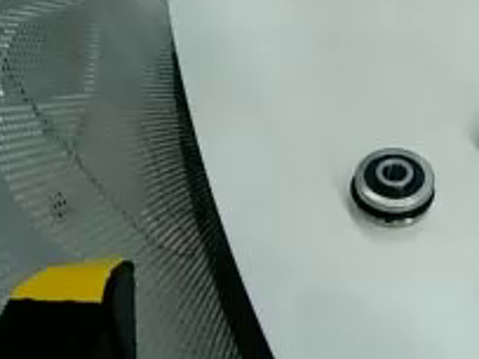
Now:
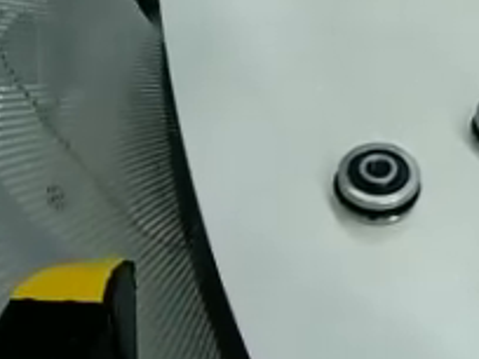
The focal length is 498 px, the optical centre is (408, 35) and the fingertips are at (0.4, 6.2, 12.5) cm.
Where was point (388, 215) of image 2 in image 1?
[403, 218]
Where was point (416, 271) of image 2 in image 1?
[430, 274]
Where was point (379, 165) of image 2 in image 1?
[394, 169]
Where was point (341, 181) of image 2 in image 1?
[358, 185]
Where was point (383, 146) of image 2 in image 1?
[399, 151]
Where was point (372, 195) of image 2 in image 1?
[388, 199]
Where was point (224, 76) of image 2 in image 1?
[234, 86]
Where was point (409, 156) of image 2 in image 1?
[423, 160]
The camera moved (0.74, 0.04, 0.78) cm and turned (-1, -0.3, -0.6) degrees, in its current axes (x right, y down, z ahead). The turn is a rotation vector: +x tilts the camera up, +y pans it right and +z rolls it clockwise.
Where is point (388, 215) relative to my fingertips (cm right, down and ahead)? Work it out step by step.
Match in image 1: (403, 218)
Lens distortion: small
Corrected for the turn = (403, 218) rotated by (1, 0.3, 0.6) degrees = (404, 208)
Shift in x = 404 - 388 = 16 px
Pixels from centre = 404 - 408 = -4 px
Depth = (focal length × move right - pixels from centre × move ahead) / shift = (498 × 0.74 - (-4) × 0.78) / 16 = (368.52 - (-3.12)) / 16 = 371.64 / 16 = 23.2 cm
Right of the camera ≈ -1.0 cm
Down from the camera ≈ 8.8 cm
From the fingertips = (right, down, depth) - fingertips = (-1.0, 8.8, 23.2) - (0.4, 6.2, 12.5) = (-1.4, 2.6, 10.7) cm
Between the fingers? no
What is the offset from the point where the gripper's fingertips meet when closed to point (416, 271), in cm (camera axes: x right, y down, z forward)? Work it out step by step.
Match in image 1: (430, 274)
Lens distortion: too large to triangulate
Estimated depth ≈ 21.5 cm
Right of the camera ≈ 0.4 cm
Down from the camera ≈ 11.1 cm
From the fingertips = (right, down, depth) - fingertips = (0.4, 11.1, 21.5) - (0.4, 6.2, 12.5) = (0.0, 4.9, 9.0) cm
Between the fingers? no
